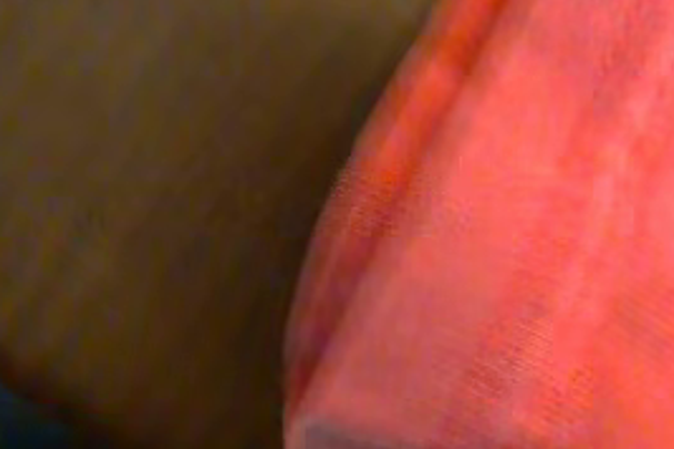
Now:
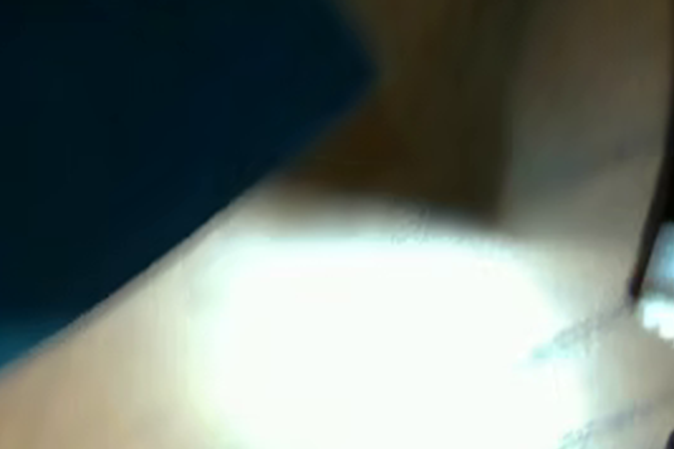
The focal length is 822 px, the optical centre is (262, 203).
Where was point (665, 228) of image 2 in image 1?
out of view
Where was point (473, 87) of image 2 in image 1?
out of view
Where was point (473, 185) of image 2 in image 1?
out of view
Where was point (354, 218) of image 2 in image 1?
out of view
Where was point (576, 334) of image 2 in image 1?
out of view
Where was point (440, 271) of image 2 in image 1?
out of view
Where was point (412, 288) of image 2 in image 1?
out of view
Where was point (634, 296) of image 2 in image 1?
out of view
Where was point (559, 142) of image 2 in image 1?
out of view
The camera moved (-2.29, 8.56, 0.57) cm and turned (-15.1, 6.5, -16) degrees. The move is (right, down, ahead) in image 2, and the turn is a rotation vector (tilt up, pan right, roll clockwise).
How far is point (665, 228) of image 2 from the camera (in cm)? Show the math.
Match in image 1: out of view, so can't triangulate
Estimated depth ≈ 12.4 cm
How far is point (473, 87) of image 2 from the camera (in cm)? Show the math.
Match in image 1: out of view, so can't triangulate
Estimated depth ≈ 11.9 cm
